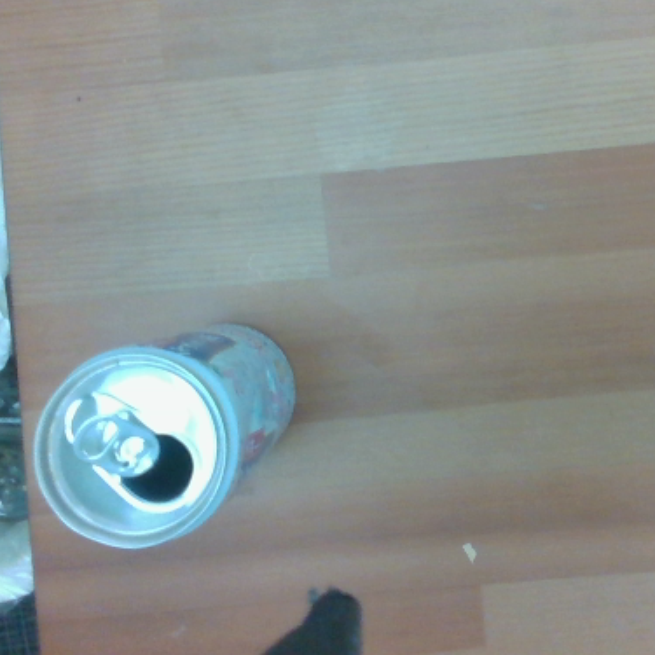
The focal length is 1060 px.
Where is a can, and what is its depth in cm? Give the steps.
Pixel: (151, 432)
Endpoints: (145, 346), (190, 531)
Apparent span = √((190 − 145)² + (531 − 346)²) = 190 px
Real span ≈ 5.4 cm
Distance = focal length × real span ÷ apparent span = 1060 × 5.4 ÷ 190 = 30.1 cm
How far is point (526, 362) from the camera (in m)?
0.44
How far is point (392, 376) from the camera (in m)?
0.44
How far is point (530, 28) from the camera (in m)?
0.45
